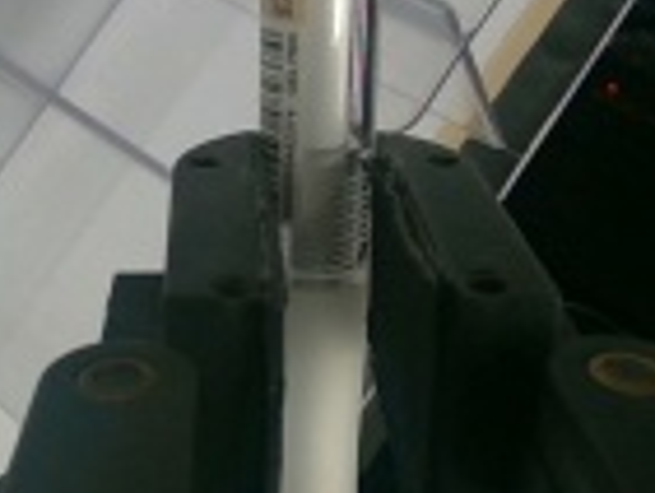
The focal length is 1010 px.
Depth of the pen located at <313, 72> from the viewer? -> Maybe 7.8 centimetres.
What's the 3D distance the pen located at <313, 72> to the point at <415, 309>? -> Best guess: 2.1 centimetres.
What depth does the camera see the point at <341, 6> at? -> Its depth is about 7.7 centimetres.
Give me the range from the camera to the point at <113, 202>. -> Depth: 27.4 centimetres.
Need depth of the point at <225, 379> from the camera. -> It's roughly 7.8 centimetres from the lens.
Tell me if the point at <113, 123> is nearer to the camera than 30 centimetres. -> Yes
